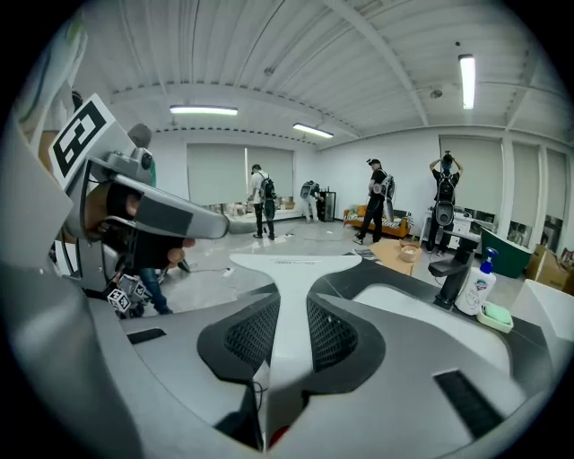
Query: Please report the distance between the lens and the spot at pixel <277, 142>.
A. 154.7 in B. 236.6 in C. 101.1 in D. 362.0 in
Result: A
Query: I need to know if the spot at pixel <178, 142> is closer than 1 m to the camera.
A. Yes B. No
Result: B
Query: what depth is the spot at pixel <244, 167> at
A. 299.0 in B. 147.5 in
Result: B
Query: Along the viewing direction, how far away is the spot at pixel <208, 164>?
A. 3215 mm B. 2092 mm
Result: A
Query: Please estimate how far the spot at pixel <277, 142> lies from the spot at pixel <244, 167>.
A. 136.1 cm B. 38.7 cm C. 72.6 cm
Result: A
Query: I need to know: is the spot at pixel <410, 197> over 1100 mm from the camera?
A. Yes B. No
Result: A
